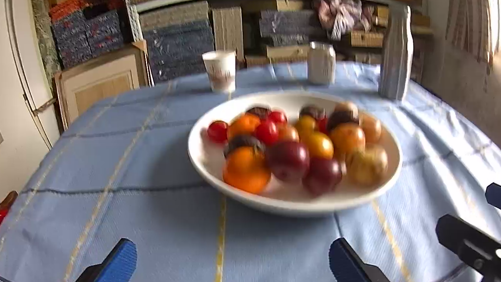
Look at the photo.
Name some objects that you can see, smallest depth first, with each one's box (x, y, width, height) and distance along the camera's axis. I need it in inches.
- orange fruit: [223, 146, 48, 48]; 8.2 in
- orange fruit: [330, 123, 36, 38]; 9.1 in
- orange fruit: [302, 131, 32, 28]; 9.1 in
- red cherry tomato: [254, 119, 25, 27]; 9.6 in
- orange fruit: [227, 114, 34, 26]; 10.5 in
- red cherry tomato: [317, 117, 11, 17]; 10.8 in
- white bowl: [188, 91, 214, 126]; 10.9 in
- red cherry tomato: [207, 121, 21, 23]; 11.6 in
- red cherry tomato: [266, 111, 22, 15]; 11.9 in
- silver metal bottle: [379, 4, 35, 97]; 13.5 in
- silver can: [307, 42, 29, 43]; 17.3 in
- white paper cup: [202, 50, 34, 43]; 17.8 in

